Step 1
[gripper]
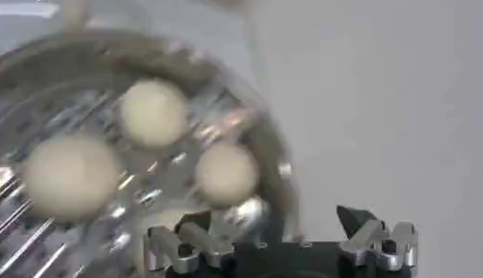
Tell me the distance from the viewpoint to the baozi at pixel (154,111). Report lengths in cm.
The z-distance from the camera to the baozi at pixel (154,111) is 30.1 cm.

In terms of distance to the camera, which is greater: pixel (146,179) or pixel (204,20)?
Comparing pixel (146,179) with pixel (204,20), the object at greater depth is pixel (204,20).

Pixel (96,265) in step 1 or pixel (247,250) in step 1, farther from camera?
Between pixel (96,265) in step 1 and pixel (247,250) in step 1, the one lying at greater depth is pixel (96,265) in step 1.

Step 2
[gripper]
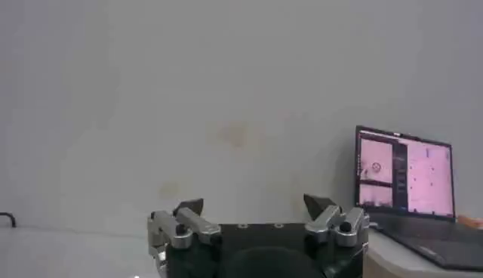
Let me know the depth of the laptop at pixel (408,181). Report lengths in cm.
The estimated depth of the laptop at pixel (408,181) from the camera is 71.8 cm.

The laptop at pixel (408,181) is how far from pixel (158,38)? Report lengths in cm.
Measured in 3D, the distance from pixel (158,38) to the laptop at pixel (408,181) is 81.4 cm.

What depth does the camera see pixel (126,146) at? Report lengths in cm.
Pixel (126,146) is at a depth of 64.5 cm.

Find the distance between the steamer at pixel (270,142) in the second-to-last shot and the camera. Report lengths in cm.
The distance from the camera to the steamer at pixel (270,142) in the second-to-last shot is 35.4 cm.

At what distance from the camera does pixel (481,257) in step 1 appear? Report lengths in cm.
Looking through the camera, pixel (481,257) in step 1 is about 31.4 cm away.

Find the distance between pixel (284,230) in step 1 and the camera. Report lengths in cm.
The distance between the lens and pixel (284,230) in step 1 is 30.6 cm.

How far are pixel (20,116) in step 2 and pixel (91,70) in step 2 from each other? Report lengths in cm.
The real-world distance between pixel (20,116) in step 2 and pixel (91,70) in step 2 is approximately 20.8 cm.

